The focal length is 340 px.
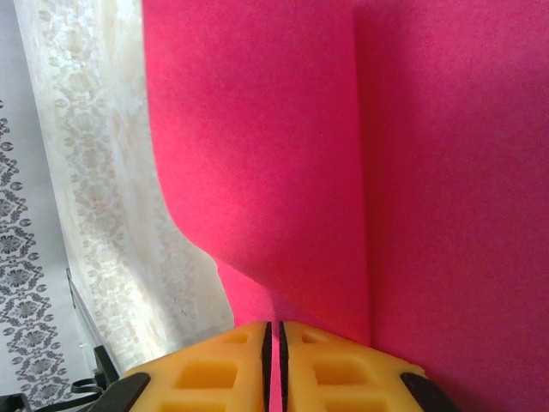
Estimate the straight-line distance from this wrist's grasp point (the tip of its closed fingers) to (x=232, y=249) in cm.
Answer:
2.7

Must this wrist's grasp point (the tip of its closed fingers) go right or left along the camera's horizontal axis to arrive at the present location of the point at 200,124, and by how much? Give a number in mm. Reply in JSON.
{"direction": "left", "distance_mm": 21}

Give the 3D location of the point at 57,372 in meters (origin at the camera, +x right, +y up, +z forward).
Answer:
(-0.402, -0.300, 0.616)

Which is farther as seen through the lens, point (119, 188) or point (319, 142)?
point (119, 188)

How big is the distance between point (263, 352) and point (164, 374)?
23 mm

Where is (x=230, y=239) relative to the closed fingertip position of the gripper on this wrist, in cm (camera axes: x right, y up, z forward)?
(-1.3, 2.7, 0.3)

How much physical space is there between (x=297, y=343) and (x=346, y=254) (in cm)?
2.3

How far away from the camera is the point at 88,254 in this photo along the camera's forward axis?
361 mm

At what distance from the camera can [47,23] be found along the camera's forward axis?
28.4 centimetres

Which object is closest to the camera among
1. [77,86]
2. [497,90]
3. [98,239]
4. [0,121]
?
[497,90]

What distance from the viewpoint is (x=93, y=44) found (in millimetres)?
195

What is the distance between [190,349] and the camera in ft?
0.24

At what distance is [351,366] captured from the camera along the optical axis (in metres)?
0.07

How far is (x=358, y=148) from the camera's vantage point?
0.07 m

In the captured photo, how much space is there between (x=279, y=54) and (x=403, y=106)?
31 millimetres

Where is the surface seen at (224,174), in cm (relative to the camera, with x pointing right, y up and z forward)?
(-1.4, 1.0, 9.2)

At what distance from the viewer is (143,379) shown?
0.201 feet

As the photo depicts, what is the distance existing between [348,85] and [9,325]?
27.22 inches

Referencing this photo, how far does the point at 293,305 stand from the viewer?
3.50 inches

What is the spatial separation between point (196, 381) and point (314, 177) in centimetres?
5.0

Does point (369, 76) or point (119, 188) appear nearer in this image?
point (369, 76)

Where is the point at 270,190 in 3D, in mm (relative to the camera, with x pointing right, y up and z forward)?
(-1, 5, 84)

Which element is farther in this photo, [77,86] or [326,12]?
[77,86]

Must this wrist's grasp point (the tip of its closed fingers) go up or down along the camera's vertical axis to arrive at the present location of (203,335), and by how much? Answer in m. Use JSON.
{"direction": "down", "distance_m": 0.022}

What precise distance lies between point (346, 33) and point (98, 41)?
6.94 inches

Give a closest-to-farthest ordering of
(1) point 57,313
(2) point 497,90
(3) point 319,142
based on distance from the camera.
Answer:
(2) point 497,90, (3) point 319,142, (1) point 57,313

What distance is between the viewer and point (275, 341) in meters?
0.10
